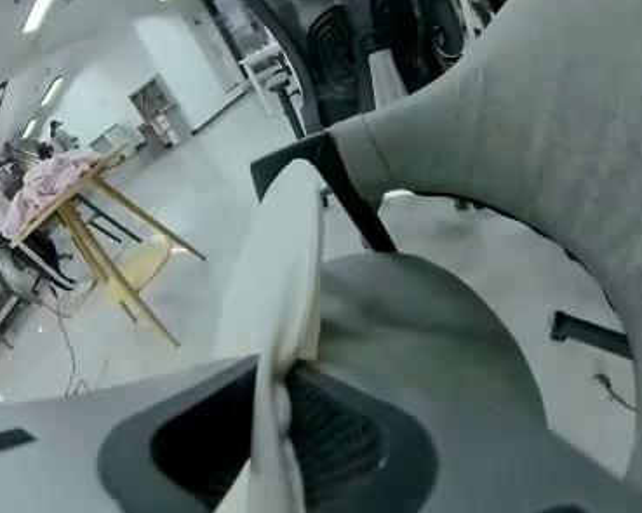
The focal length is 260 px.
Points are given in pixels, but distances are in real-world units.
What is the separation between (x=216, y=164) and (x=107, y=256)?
192.2 cm

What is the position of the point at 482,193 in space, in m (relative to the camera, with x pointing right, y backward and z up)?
(0.189, -0.283, 0.069)

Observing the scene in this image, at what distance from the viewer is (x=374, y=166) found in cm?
31.8

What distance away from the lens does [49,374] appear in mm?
1053

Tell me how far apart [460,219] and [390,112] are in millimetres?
787

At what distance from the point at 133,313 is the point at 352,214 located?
1376mm

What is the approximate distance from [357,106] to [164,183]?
2.885 m

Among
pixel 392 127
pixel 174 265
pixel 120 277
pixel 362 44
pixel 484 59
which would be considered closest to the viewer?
pixel 484 59

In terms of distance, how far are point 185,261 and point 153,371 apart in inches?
26.28

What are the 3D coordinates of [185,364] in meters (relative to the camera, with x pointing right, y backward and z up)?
(-0.513, -0.903, -0.431)

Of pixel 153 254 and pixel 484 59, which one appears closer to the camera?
pixel 484 59

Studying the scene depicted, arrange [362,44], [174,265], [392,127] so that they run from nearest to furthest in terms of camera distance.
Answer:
1. [392,127]
2. [362,44]
3. [174,265]

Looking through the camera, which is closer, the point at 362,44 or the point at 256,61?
the point at 362,44

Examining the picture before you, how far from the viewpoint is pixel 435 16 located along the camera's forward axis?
20.85 inches

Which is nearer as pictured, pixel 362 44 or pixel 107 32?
pixel 362 44

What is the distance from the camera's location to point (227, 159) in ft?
7.916

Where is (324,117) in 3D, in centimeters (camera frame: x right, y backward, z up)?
(1.8, -69.2, 39.5)

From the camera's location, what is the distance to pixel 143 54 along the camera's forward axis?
2.949m

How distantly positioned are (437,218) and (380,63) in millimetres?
607

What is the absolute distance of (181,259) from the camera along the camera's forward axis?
1.414 m

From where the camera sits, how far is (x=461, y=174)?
0.936 feet

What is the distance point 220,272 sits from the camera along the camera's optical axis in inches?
48.18

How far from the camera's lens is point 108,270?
771mm
